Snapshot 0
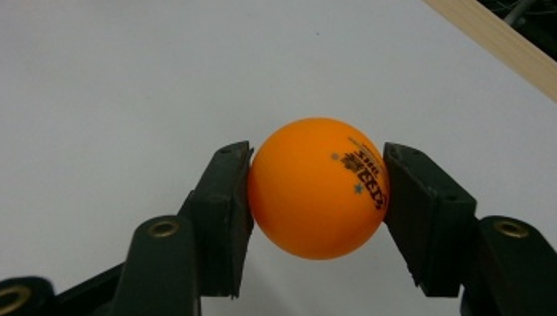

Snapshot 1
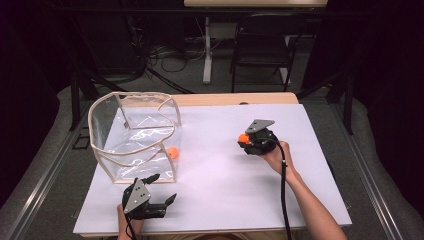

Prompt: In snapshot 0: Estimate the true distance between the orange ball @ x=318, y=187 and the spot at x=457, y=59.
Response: Estimated: 231 mm.

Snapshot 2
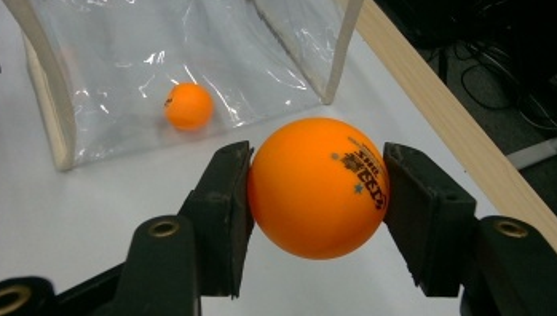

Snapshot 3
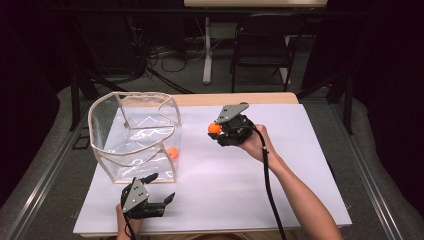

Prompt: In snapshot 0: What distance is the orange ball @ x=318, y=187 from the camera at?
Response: The depth is 79 mm.

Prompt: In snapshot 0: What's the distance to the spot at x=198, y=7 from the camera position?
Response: I'd say 234 mm.

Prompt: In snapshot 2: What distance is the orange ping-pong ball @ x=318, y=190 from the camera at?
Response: 82 mm from the camera.

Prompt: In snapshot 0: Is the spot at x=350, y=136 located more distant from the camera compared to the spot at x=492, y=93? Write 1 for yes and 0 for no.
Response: 0

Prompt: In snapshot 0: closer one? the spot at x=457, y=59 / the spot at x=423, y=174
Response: Should be the spot at x=423, y=174.

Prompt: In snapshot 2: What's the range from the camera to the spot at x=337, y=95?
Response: Close to 367 mm.

